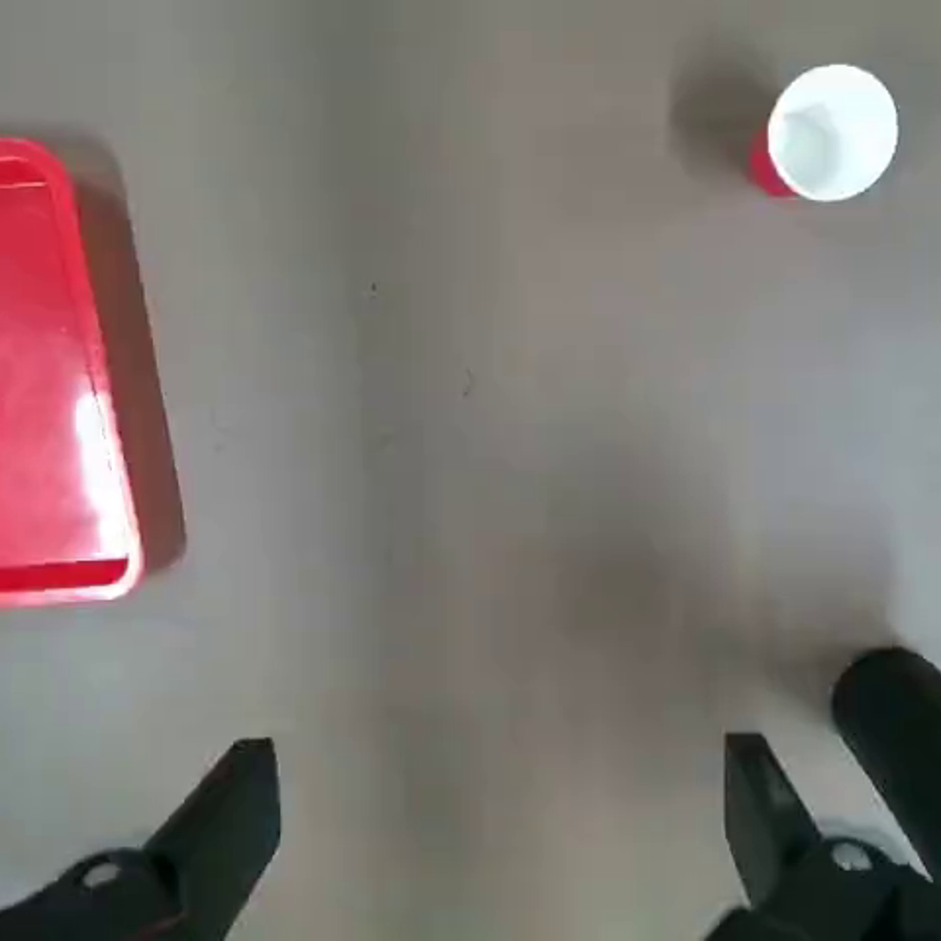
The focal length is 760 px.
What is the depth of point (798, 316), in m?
0.556
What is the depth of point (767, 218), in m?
0.541
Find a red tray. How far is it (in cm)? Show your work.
Position in the image: (26, 498)
Endpoints: (31, 144), (31, 602)
Apparent size = 602 - 144 = 458 px
True size ≈ 33.8 cm
Distance from the camera = focal length · true size / apparent size = 760 · 33.8 / 458 = 56.1 cm
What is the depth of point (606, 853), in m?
0.660
